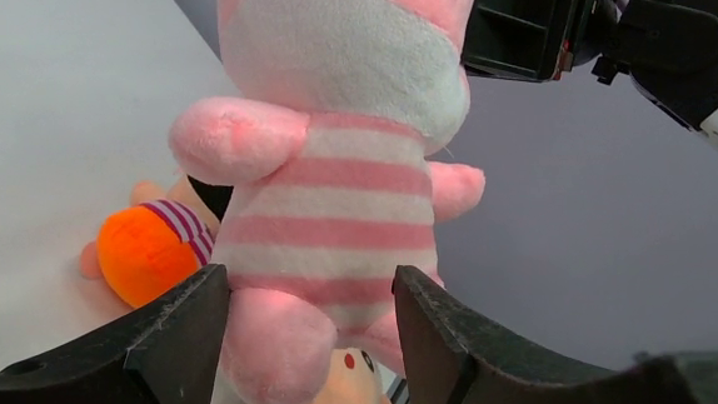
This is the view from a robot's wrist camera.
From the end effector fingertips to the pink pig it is 79 mm.
